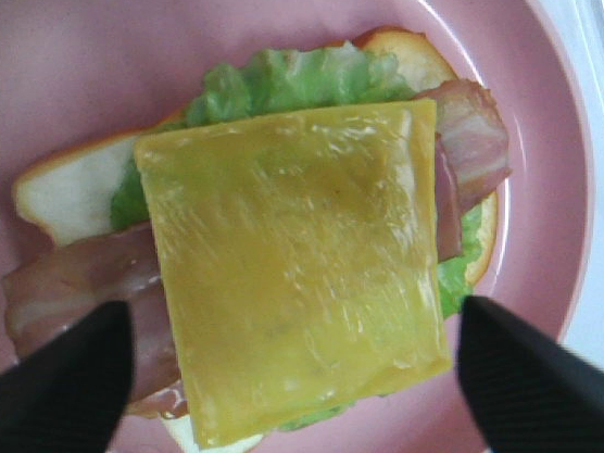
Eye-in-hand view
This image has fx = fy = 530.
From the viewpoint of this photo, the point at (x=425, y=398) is 20.8 cm away.
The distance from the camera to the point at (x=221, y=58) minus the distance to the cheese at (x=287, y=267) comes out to 2.8 cm.
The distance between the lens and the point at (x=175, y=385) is 14.7 cm.
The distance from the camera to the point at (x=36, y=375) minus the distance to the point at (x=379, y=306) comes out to -5.4 cm.
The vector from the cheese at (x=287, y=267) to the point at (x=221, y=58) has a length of 7.1 cm.
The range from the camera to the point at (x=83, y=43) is 14.6 cm.
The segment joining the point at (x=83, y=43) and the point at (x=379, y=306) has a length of 10.8 cm.
